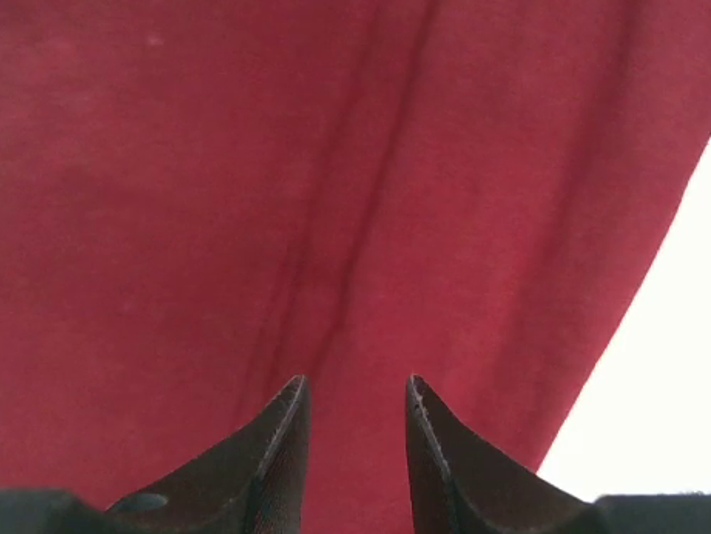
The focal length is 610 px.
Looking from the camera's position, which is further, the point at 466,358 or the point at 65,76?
the point at 466,358

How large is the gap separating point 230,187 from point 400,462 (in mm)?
126

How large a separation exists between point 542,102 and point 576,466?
148 millimetres

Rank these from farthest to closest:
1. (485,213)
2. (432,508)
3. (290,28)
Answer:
(485,213), (290,28), (432,508)

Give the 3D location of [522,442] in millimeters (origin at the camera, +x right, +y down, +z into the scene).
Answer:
(66, 70, 236)

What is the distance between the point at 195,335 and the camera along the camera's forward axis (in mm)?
217

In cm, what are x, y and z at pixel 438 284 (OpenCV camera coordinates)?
(2.9, 0.6, 21.0)

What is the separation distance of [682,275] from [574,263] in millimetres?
41

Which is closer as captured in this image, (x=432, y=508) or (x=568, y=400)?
(x=432, y=508)

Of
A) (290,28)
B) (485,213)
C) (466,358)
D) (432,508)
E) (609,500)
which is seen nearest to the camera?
(609,500)

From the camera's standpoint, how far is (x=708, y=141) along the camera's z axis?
19.6cm

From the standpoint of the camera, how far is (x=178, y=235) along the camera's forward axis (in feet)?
0.669

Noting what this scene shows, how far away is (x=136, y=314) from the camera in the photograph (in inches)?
8.45

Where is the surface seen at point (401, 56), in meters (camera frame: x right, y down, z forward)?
(0.013, -0.061, 0.180)

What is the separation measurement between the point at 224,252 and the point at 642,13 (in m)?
0.147

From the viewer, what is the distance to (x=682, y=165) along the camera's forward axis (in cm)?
19.7

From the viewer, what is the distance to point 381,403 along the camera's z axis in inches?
8.96

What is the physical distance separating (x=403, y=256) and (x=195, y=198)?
2.79 inches

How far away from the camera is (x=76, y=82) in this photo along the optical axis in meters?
0.187

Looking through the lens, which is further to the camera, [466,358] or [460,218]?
[466,358]

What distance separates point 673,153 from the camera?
19.5 centimetres

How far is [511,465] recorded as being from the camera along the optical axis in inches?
3.55

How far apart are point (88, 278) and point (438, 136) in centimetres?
12.7
